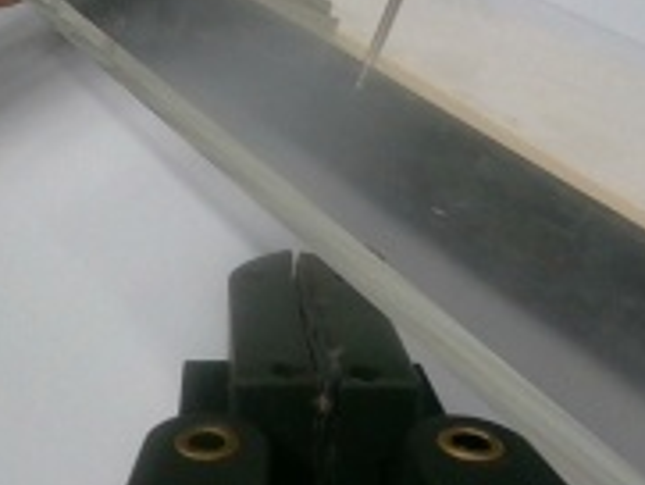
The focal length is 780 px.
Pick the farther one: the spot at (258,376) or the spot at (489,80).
spot at (489,80)
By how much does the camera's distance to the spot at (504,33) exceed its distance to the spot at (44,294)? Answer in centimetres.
6.4
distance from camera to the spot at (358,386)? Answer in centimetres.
8.0
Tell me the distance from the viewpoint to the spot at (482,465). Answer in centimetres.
7.2
